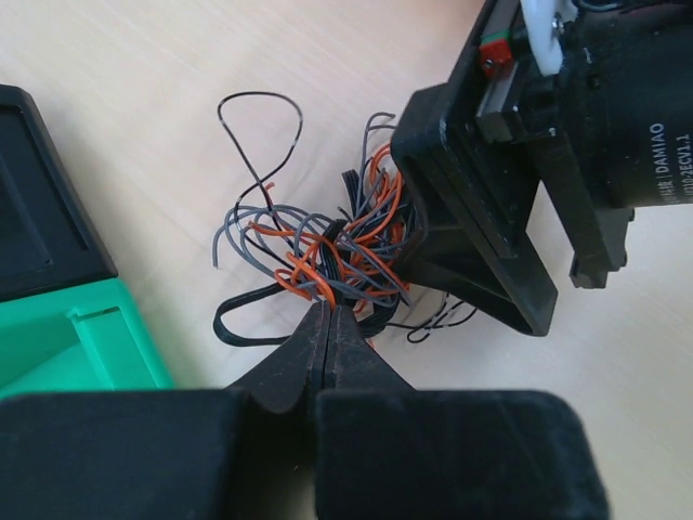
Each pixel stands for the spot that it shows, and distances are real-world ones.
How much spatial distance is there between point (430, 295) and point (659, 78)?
0.490ft

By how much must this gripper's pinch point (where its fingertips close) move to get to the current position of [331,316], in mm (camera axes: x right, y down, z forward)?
(1, -1, -22)

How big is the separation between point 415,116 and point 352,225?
4.47 inches

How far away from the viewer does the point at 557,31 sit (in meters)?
0.10

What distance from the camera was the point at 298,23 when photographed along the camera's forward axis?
260 millimetres

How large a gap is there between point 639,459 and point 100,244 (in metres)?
0.30

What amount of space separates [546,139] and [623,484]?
207 millimetres

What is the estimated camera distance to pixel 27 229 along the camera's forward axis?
0.20 m

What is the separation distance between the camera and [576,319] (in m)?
0.23

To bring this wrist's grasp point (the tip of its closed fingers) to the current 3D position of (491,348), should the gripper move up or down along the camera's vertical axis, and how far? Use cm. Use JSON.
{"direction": "down", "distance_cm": 2.8}

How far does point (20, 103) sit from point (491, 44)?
0.24m

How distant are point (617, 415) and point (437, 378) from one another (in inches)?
3.80

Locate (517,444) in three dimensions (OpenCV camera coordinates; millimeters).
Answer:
(13, 13, 32)

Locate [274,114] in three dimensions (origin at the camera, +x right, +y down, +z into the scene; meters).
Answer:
(-0.045, -0.090, 0.252)

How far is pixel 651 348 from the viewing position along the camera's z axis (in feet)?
0.74

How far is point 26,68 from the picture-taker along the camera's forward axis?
261 millimetres

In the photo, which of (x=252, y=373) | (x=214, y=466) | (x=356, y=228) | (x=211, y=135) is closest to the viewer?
(x=214, y=466)

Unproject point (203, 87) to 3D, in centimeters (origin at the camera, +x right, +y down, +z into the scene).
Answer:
(-8.9, -10.9, 25.6)

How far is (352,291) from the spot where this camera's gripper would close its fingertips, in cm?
4.6

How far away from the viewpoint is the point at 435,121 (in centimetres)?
9.8

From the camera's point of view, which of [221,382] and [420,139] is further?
[221,382]

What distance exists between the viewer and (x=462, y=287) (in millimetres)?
183

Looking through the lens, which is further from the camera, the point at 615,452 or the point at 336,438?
the point at 615,452

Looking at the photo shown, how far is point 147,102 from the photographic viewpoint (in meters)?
0.26

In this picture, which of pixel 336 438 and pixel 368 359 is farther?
pixel 368 359

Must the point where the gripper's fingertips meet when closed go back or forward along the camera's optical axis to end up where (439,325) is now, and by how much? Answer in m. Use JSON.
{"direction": "forward", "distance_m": 0.082}

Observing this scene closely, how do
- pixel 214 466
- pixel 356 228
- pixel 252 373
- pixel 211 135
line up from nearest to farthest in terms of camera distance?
pixel 214 466, pixel 252 373, pixel 356 228, pixel 211 135
